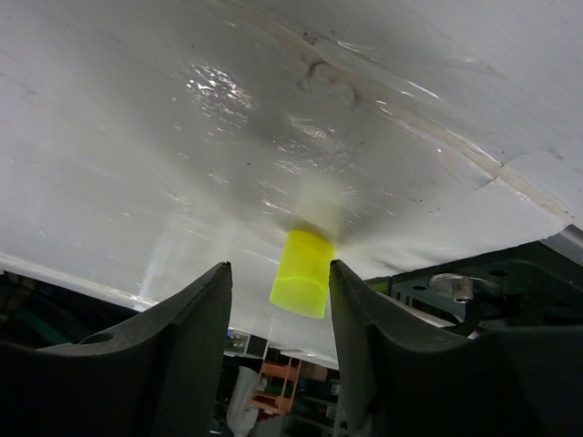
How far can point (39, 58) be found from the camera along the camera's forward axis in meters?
0.096

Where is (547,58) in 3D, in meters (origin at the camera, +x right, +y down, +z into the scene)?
(0.047, -0.030, 0.066)

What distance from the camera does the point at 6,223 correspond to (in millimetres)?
280

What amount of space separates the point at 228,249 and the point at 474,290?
0.135 m

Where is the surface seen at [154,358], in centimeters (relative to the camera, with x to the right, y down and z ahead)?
(-2.6, 2.6, 6.7)

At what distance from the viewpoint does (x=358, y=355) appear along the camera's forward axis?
3.36 inches

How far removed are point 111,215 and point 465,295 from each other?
0.195m

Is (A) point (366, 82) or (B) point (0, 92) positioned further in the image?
(B) point (0, 92)

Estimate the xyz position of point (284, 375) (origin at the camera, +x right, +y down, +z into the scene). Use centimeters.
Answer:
(-9.1, 163.8, 380.4)

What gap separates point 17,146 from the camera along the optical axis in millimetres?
148

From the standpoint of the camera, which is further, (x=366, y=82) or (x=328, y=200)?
(x=328, y=200)

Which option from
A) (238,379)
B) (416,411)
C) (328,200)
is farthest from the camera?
(238,379)

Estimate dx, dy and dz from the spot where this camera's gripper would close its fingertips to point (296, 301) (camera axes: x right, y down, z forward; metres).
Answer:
(0.007, 0.015, 0.004)

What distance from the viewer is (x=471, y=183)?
0.105m

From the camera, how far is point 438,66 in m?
0.073

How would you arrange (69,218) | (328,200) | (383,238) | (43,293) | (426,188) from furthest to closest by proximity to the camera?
(43,293) → (69,218) → (383,238) → (328,200) → (426,188)

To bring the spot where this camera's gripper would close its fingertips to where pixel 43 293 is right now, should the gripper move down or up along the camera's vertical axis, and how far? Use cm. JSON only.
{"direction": "down", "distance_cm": 15.1}

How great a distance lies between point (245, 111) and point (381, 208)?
60 mm

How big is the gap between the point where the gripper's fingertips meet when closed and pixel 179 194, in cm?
5.4

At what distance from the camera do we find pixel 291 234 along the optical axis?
0.165 meters

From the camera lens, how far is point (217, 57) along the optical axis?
0.271 feet

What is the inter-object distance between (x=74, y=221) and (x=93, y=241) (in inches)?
1.69

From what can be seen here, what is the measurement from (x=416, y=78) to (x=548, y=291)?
0.439 ft

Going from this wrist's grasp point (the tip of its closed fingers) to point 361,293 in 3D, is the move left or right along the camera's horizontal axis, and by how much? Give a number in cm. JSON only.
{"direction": "right", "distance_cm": 2.5}

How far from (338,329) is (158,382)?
0.221 ft

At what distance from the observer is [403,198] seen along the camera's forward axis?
0.396 feet

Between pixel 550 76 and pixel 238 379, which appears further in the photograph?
pixel 238 379
